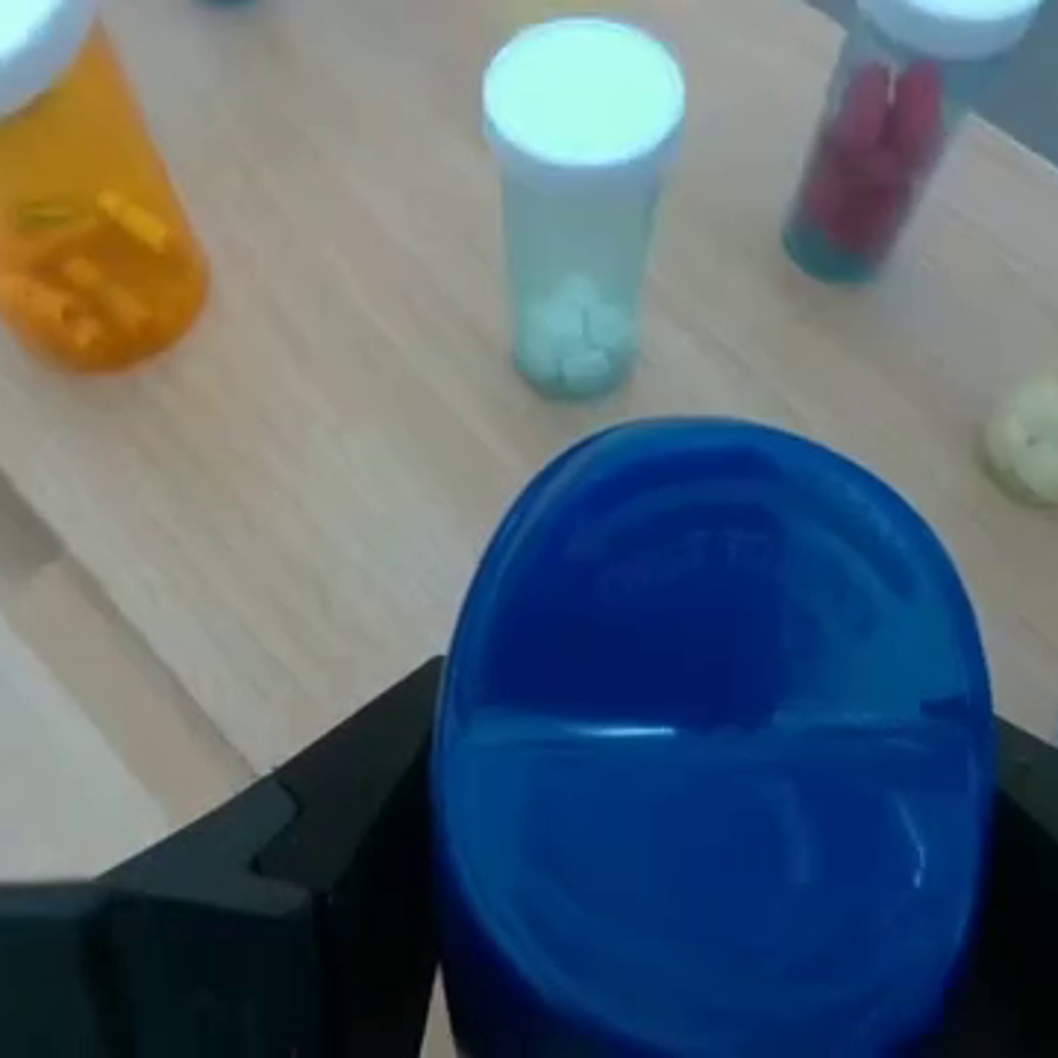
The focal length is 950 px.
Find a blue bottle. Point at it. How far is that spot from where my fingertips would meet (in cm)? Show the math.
Where the fingertips would meet: at (647, 696), depth ≈ 10.9 cm
Blue bottle: at (718, 739), depth ≈ 7.3 cm
Forward = object depth − fingertip depth = 7.3 − 10.9 = -3.6 cm
Right of the fingertips ≈ 0.2 cm
Down from the fingertips ≈ -0.3 cm
Straight-line distance = √(forward² + right² + down²) = √((-3.6)² + 0.2² + (-0.3)²) = 3.6 cm
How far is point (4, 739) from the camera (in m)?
0.197
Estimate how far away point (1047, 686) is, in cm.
15.5
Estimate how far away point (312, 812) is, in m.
0.068
